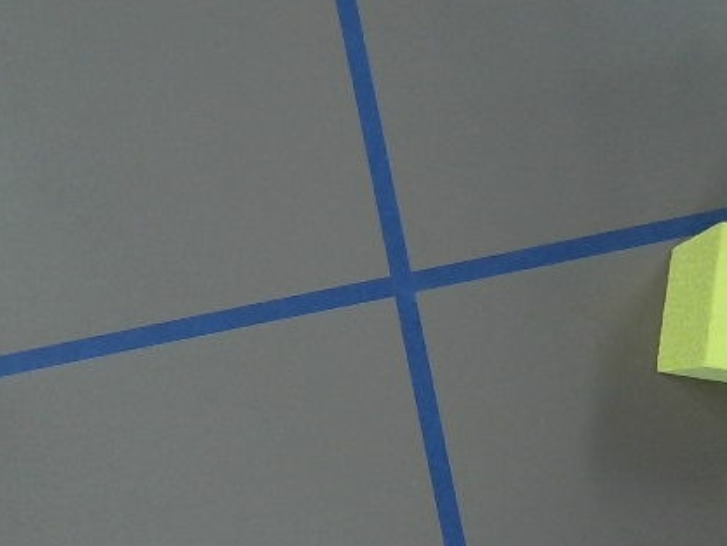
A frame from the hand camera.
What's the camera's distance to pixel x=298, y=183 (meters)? 0.402 meters.
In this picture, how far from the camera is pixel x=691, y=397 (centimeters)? 38.3 centimeters.
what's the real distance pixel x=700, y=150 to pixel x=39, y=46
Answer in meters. 0.331 meters.
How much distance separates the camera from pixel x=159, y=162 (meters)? 0.405 meters.
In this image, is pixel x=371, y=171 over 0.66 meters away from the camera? Nope.
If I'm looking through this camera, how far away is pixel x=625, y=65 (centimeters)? 40.7 centimeters.
